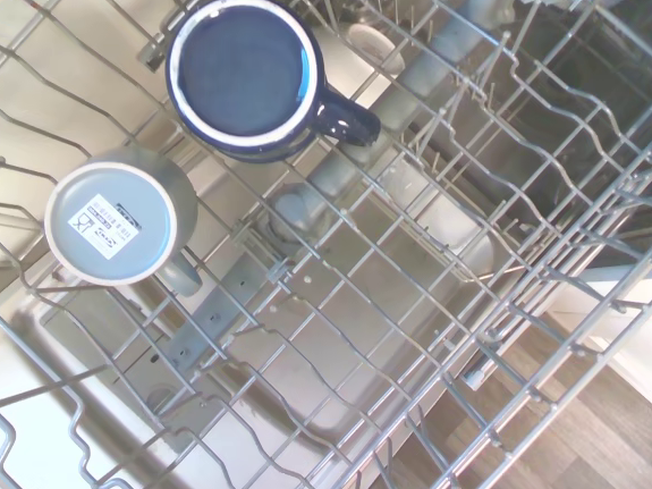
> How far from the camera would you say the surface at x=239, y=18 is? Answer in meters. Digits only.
0.415
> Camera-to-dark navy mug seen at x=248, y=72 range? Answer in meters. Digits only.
0.417
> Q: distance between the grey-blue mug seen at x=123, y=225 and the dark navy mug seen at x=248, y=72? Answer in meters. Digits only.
0.121
